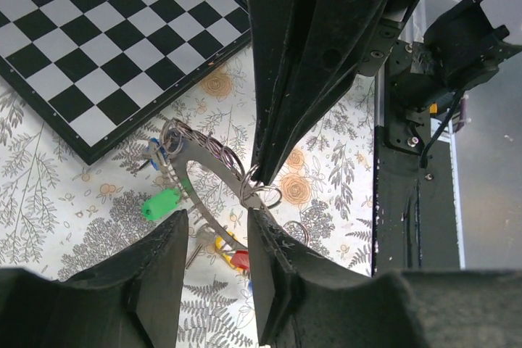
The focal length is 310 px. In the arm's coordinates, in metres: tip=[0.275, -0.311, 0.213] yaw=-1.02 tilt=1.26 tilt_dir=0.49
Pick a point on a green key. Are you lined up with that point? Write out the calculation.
Green key: at (161, 203)
Where the gripper would land, going straight down: (184, 263)
Offset right in the image ≈ -0.029 m
Offset up in the image ≈ 0.059 m
Image right, in the arm's axes = (cos(yaw), sin(yaw)) = (cos(-1.02), sin(-1.02)) = (0.523, -0.852)
Image up, in the arm's axes = (-sin(yaw), cos(yaw)) = (0.852, 0.523)
Move = offset right × image right + offset up × image up = -0.029 × (0.523, -0.852) + 0.059 × (0.852, 0.523) = (0.035, 0.056) m
Goal = tip + move = (0.275, -0.311) + (0.035, 0.056) = (0.310, -0.255) m
Distance to move = √(0.035² + 0.056²) = 0.066 m
Lined up (within 0.02 m)? 0.066 ≥ 0.02, so no
